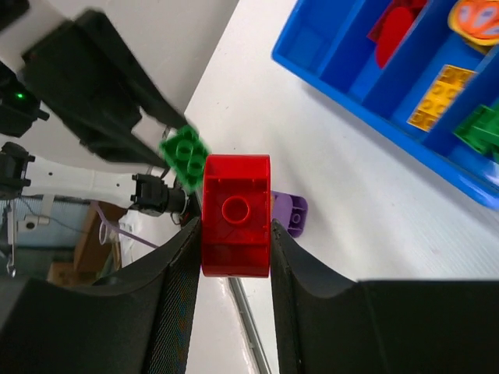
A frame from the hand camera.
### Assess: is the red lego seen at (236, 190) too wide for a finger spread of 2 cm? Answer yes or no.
Yes.

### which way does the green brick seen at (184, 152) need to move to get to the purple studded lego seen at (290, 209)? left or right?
right

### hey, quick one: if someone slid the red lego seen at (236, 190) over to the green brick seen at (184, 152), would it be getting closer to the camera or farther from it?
farther

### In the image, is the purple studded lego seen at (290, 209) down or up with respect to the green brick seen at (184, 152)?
down

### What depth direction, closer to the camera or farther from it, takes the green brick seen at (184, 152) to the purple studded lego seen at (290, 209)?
farther

